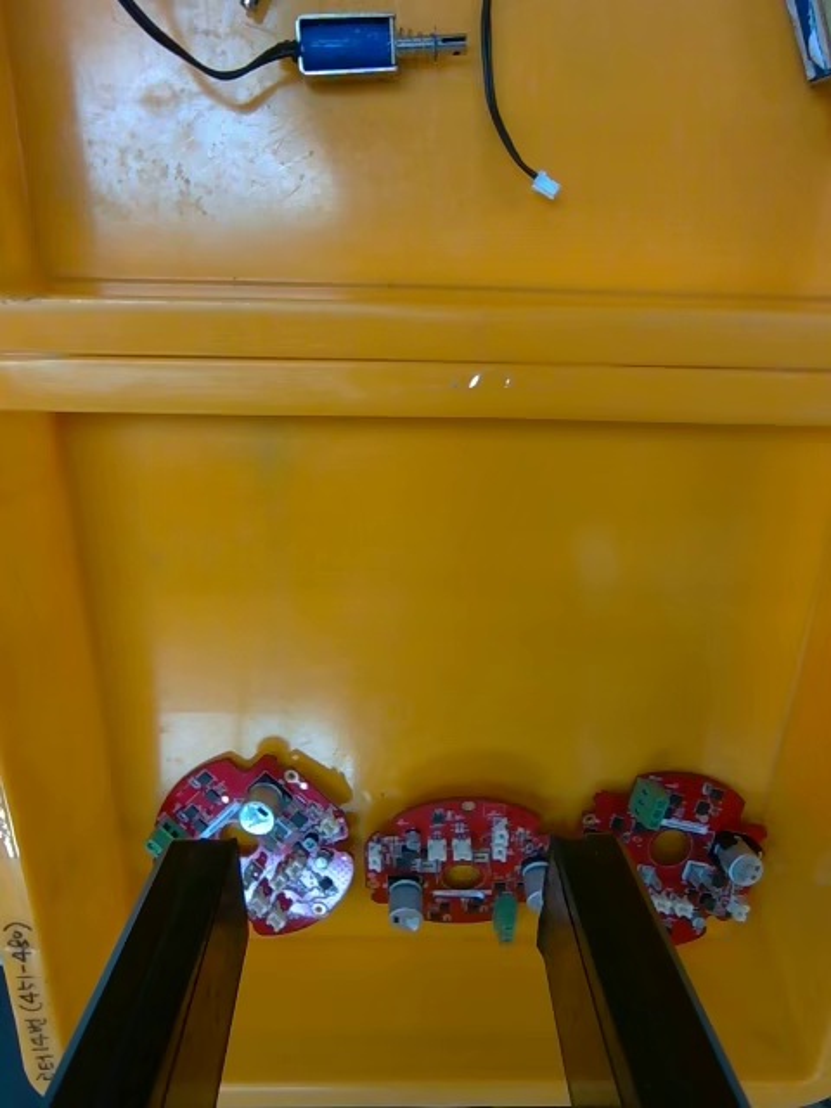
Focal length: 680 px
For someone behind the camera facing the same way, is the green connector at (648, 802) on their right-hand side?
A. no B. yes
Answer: B.
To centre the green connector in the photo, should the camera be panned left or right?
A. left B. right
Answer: B.
